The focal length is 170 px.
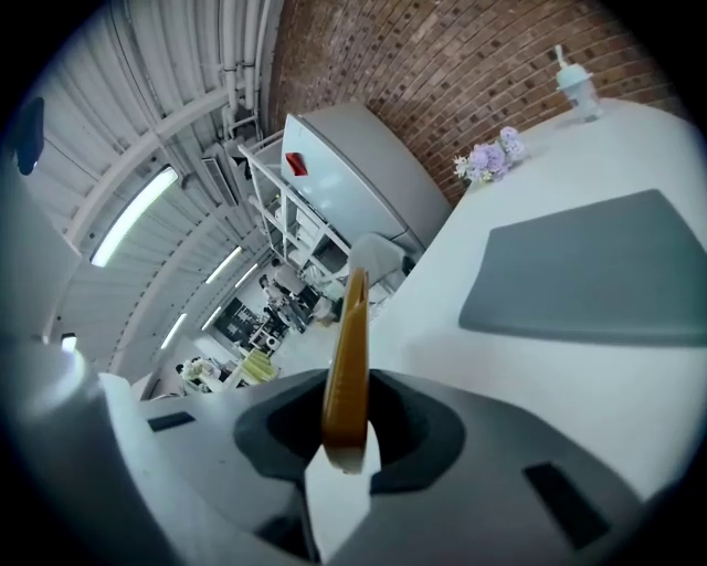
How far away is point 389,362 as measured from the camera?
0.20m

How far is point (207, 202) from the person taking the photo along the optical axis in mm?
2087

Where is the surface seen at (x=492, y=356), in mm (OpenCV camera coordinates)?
(115, 59, 111)

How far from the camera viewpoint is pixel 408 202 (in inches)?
33.90

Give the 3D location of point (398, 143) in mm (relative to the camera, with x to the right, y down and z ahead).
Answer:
(288, -944, 891)

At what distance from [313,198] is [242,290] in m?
4.56

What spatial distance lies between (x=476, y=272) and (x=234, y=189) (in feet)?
10.63

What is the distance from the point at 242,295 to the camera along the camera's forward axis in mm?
4428

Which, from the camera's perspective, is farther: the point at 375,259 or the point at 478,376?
the point at 375,259

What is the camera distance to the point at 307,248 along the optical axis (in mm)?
2147

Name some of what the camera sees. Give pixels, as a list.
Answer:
- calculator [344,365]

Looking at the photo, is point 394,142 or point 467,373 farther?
point 394,142

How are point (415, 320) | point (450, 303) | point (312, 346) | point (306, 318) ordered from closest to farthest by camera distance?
1. point (450, 303)
2. point (415, 320)
3. point (312, 346)
4. point (306, 318)

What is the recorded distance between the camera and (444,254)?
0.907 feet

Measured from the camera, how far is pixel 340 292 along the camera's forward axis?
7.871ft

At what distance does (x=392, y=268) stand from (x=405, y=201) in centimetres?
39.2

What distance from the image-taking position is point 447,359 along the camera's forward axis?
144 millimetres

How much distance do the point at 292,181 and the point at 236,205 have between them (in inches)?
87.49
